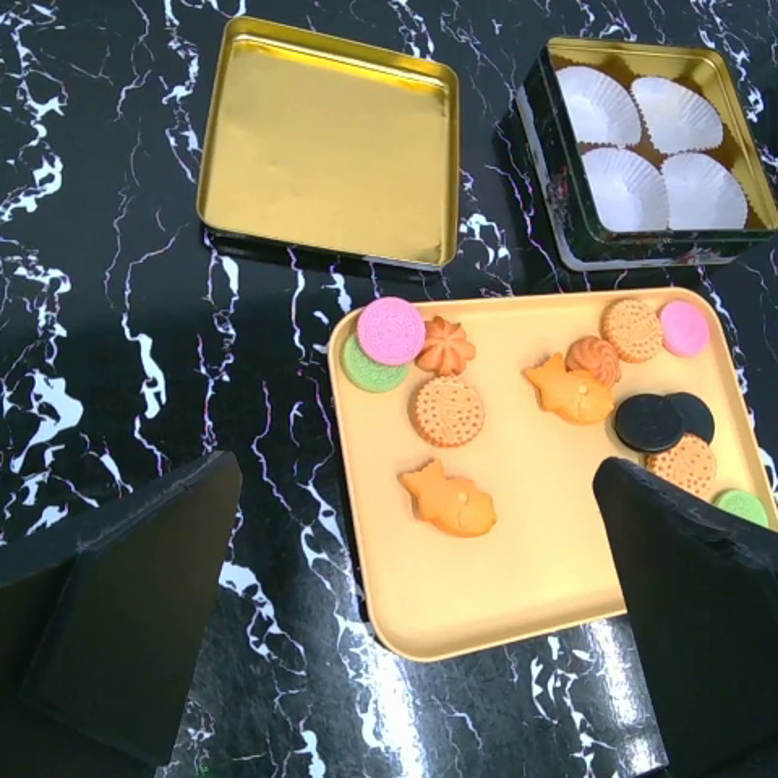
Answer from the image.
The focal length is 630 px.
Which way in the frame, right or left, does the tray at pixel 333,130 need to be nudged to align with the gripper?
A) right
B) left
Answer:
A) right
Please determine whether the orange cookie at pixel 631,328 is within 80 cm of the gripper's fingertips in straight-line distance.
A) No
B) Yes
Answer:
B) Yes
Locate the orange cookie first; is the pink disc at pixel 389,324 on its left or right side in the image?
A) left
B) right
Answer:
A) left
To get to the pink disc, does the tray at pixel 333,130 need to travel up or down in the frame?
A) up
B) down
Answer:
B) down
